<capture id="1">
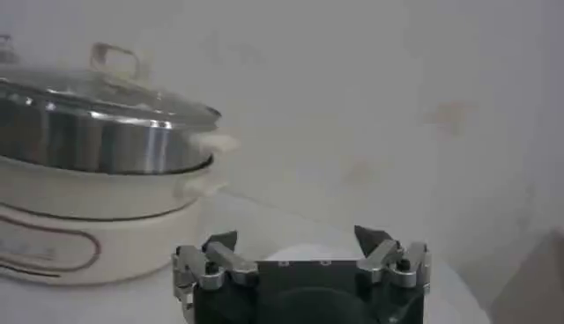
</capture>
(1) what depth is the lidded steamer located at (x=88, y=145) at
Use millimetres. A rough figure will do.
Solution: 291
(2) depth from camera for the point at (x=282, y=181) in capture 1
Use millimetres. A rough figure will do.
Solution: 715
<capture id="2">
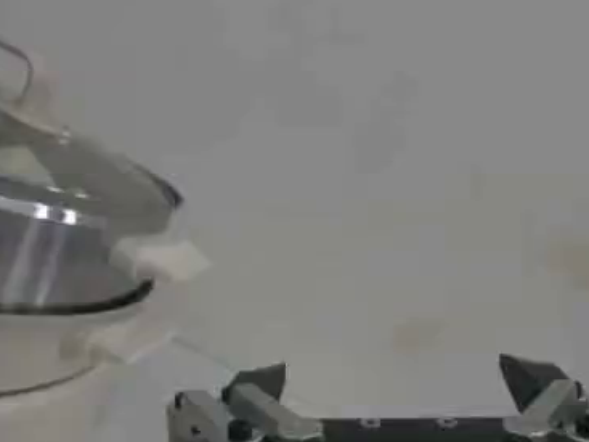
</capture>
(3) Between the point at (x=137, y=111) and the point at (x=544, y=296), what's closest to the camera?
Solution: point at (x=544, y=296)
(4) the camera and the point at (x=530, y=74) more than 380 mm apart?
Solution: yes
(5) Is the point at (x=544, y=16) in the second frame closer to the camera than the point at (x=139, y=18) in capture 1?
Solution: yes
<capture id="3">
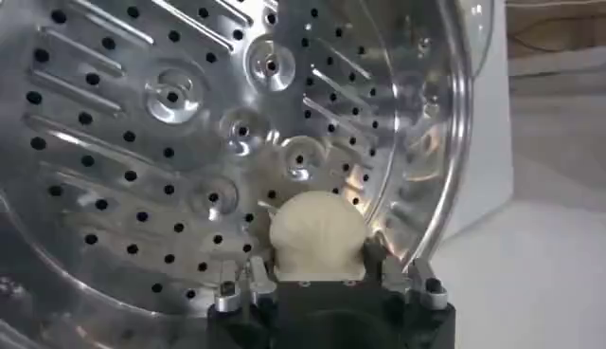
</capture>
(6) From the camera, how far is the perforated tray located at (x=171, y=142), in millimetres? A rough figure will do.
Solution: 208
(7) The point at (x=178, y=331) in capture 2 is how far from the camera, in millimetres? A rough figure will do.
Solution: 713
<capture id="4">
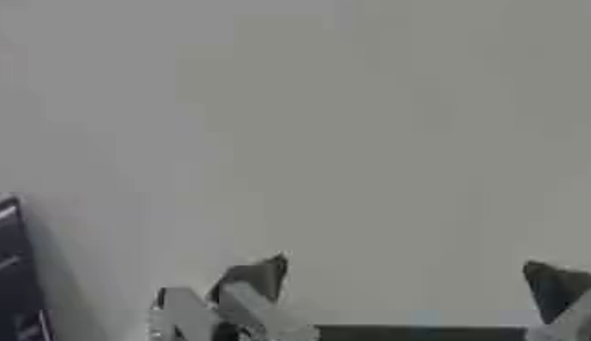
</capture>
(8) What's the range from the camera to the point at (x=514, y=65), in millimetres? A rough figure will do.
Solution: 658
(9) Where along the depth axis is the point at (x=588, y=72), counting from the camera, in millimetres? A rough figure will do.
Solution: 633
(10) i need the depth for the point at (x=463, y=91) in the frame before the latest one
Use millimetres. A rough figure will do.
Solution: 224
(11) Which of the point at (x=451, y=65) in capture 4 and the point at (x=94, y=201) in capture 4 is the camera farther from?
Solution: point at (x=94, y=201) in capture 4
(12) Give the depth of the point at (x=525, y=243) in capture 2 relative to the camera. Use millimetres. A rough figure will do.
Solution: 632
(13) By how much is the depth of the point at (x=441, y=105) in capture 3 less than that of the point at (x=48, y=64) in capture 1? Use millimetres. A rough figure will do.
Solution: 563
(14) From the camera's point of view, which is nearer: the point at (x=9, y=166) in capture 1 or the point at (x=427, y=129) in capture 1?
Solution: point at (x=9, y=166) in capture 1
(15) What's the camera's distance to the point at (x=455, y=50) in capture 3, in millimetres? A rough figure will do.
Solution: 215
